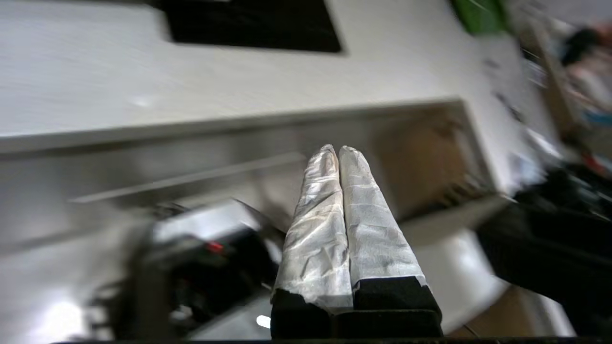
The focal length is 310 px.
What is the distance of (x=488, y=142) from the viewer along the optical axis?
2.311 feet

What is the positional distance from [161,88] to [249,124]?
110 mm

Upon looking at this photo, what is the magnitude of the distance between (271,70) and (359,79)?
17.2 centimetres

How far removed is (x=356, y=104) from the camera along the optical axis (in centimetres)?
52.0

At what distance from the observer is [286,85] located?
0.454 metres

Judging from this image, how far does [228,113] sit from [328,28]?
26.4 cm

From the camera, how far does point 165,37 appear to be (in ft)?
1.226

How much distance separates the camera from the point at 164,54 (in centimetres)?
36.7

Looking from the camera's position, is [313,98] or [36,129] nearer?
[36,129]

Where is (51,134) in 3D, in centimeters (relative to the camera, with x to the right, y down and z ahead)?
(-23.5, -3.9, 28.3)

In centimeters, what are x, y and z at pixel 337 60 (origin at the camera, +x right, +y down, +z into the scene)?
(5.1, -19.7, 52.4)

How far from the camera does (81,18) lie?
32.6 centimetres

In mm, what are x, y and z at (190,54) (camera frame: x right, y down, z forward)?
(-146, -154, 385)

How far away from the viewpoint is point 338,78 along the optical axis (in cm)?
51.5

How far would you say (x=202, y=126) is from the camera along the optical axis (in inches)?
14.44

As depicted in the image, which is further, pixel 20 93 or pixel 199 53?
pixel 199 53

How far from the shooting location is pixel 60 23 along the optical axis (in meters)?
0.315

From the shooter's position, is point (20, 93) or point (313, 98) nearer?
point (20, 93)

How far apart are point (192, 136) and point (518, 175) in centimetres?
72.8

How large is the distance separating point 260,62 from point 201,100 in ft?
0.373

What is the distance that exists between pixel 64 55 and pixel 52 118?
7.1 centimetres
